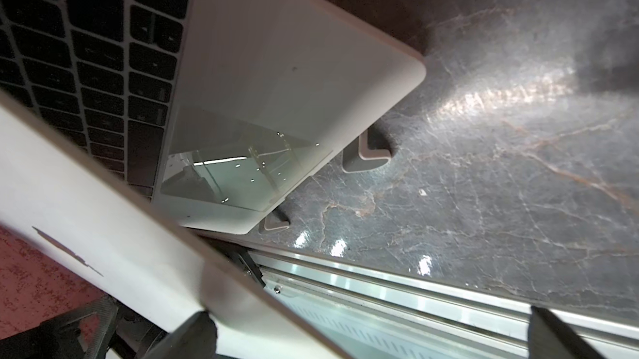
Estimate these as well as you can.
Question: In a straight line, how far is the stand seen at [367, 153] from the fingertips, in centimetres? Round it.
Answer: 10

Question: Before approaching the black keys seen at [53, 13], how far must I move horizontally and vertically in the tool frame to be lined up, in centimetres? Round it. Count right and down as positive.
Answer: [-11, -8]

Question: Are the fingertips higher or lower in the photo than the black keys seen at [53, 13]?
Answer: lower

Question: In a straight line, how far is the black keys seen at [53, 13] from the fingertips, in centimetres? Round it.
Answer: 15

